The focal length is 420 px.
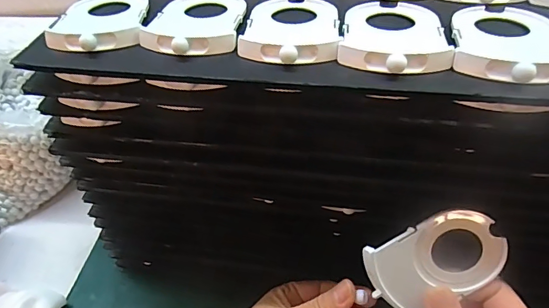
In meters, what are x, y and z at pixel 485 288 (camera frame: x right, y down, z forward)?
(0.130, 0.084, 0.268)

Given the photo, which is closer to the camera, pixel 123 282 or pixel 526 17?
pixel 526 17

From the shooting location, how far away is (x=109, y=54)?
0.25 meters

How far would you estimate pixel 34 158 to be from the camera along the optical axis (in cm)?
42.5

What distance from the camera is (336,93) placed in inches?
9.62

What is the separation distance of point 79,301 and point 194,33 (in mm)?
285

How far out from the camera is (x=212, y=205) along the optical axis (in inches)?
12.78

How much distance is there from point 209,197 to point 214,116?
75 millimetres

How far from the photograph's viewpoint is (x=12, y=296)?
36.7 cm

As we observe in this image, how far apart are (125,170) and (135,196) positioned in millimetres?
33

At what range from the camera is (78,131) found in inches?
11.43

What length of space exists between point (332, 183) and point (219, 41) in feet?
0.39

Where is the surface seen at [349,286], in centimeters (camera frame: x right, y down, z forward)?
(4.9, 8.9, 28.2)

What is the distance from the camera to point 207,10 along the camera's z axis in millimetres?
290

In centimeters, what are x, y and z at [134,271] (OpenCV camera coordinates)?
(-14.0, 11.8, 40.6)

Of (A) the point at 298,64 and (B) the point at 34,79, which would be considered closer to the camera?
(A) the point at 298,64

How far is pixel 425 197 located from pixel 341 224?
65mm

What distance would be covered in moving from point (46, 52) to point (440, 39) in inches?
9.13

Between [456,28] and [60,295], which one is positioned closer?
[456,28]

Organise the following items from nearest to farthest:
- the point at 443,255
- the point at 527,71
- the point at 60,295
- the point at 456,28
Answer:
the point at 527,71, the point at 456,28, the point at 443,255, the point at 60,295

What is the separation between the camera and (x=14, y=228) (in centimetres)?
44.1

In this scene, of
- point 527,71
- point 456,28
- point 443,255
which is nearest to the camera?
point 527,71

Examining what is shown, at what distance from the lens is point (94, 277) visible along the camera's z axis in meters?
0.40
